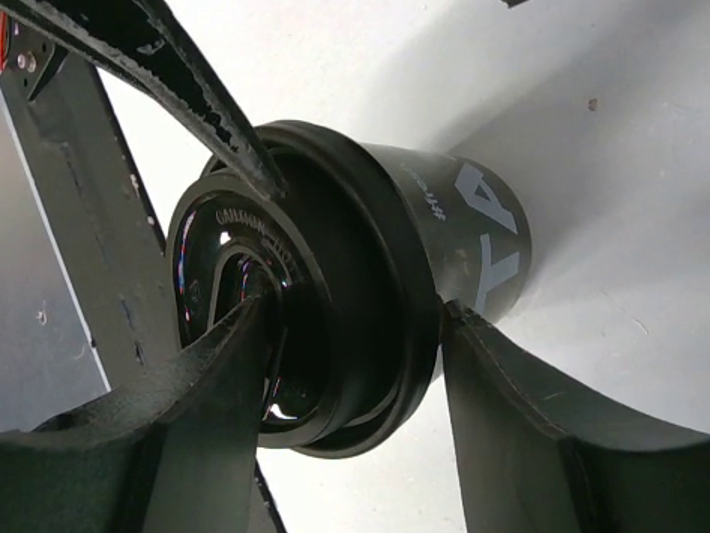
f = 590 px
Am I right that the spot at pixel x=314, y=168 is closer to the camera than the spot at pixel x=311, y=119, or not? Yes.
Am I right that the spot at pixel x=457, y=371 is closer to the camera than the spot at pixel x=488, y=530, or not? No.
Am I right that the spot at pixel x=237, y=42 is closer to the camera than the spot at pixel x=170, y=484, or not? No.
What is the distance between the camera and the spot at pixel x=584, y=397 in centimeters? Just the number. 8.6
